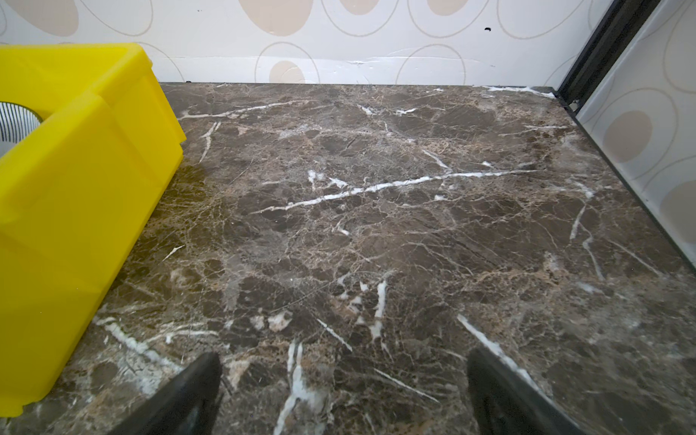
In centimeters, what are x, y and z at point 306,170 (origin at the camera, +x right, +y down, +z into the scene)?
(-4.3, -4.6, 26.3)

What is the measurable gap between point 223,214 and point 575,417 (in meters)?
0.278

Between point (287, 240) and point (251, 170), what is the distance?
0.095m

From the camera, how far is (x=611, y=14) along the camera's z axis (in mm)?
314

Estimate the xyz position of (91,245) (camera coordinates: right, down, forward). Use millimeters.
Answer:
(-171, 17, 167)

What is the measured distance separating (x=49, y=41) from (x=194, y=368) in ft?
1.951

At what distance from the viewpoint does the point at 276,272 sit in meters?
0.197

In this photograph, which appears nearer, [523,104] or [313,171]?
[313,171]

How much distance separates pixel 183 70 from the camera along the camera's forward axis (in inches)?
15.94

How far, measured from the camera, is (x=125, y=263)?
202 mm

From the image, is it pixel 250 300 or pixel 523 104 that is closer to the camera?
pixel 250 300

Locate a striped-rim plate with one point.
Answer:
(9, 116)

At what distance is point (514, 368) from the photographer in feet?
0.520

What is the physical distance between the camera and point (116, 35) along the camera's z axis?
0.377 m

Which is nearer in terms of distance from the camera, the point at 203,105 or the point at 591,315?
the point at 591,315

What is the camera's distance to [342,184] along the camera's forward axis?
251mm

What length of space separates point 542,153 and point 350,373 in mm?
280

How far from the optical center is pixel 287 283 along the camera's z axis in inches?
7.57
